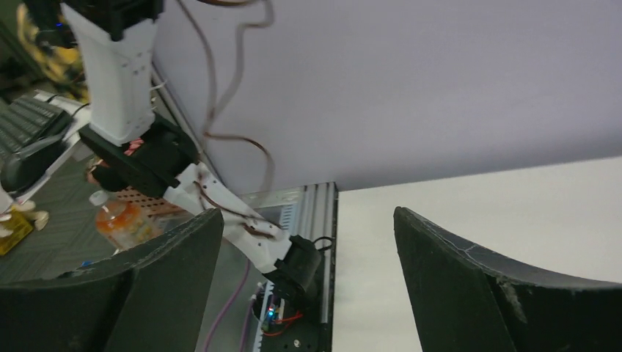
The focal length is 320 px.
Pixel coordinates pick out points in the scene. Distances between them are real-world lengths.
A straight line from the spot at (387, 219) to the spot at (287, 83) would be 0.36 meters long.
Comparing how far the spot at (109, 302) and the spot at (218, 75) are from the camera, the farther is the spot at (218, 75).
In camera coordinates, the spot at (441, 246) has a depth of 0.10 meters.
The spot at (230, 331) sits 0.58 meters from the camera.
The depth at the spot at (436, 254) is 0.10 meters.
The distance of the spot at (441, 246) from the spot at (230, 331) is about 0.58 meters.
